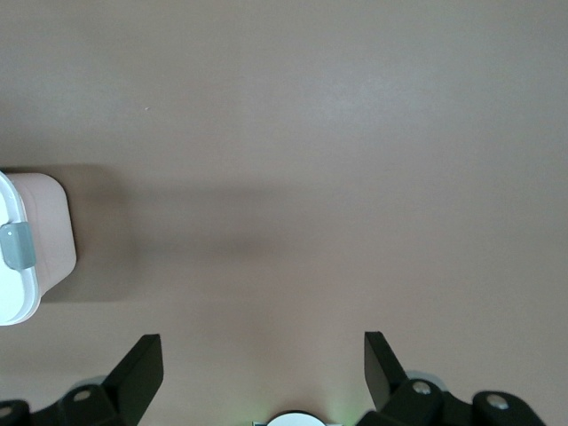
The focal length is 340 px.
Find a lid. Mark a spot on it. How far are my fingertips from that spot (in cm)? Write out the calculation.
Where the fingertips would meet: pixel (263, 339), depth ≈ 16.4 cm
Lid: pixel (19, 280), depth ≈ 48.1 cm
Ahead = object depth - fingertip depth = 48.1 - 16.4 = 31.7 cm
Right of the fingertips ≈ -36.7 cm
Down from the fingertips ≈ 3.3 cm
Total distance = √(ahead² + right² + down²) = √(31.7² + (-36.7)² + 3.3²) = 48.6 cm
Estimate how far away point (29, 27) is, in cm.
54.6
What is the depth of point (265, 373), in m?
0.676
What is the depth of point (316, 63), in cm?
54.0
